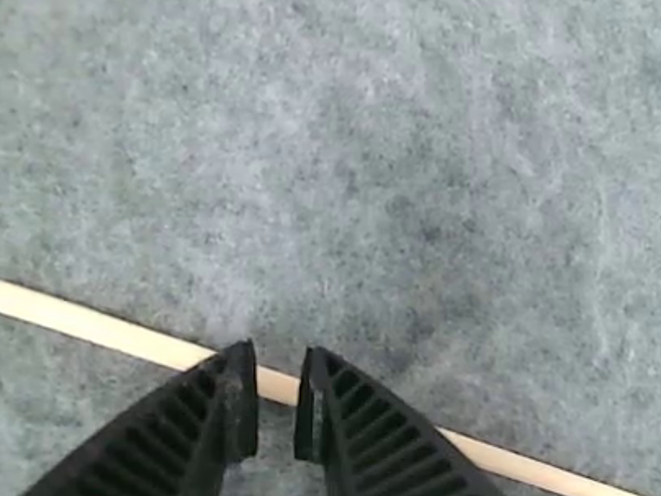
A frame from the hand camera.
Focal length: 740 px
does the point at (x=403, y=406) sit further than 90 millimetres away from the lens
yes
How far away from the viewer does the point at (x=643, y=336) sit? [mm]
From the viewpoint of this photo, the point at (x=643, y=336) is 190 millimetres away.
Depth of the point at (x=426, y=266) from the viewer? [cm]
The point at (x=426, y=266) lies at roughly 16.8 centimetres from the camera.
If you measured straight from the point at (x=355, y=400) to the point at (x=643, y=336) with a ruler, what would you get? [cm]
The vector from the point at (x=355, y=400) to the point at (x=643, y=336) has a length of 10.5 centimetres.
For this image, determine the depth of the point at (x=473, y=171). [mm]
The range from the camera to the point at (x=473, y=171) is 177 millimetres.
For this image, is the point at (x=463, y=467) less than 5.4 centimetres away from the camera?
no
